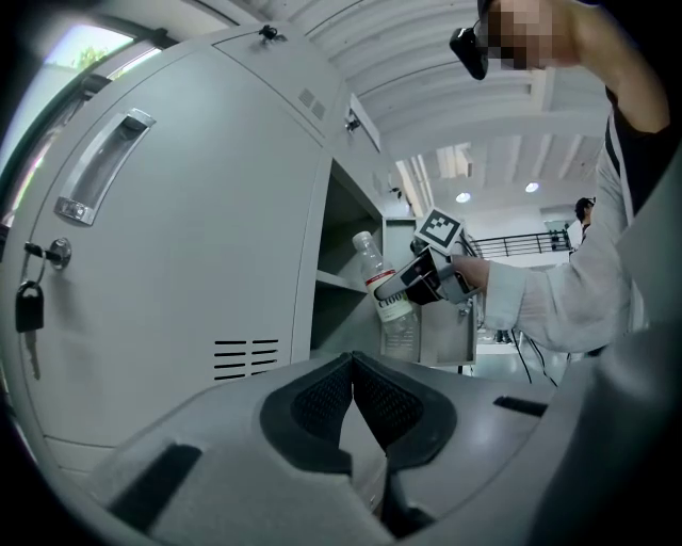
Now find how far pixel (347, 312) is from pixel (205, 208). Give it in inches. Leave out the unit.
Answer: 17.1
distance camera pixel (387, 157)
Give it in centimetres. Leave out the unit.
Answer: 61.2
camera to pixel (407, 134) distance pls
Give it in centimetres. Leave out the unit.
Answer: 125.6
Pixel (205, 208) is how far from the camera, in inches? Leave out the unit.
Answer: 4.3
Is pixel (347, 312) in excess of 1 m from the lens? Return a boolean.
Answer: false
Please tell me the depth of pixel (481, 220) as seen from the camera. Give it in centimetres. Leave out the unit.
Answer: 473.1
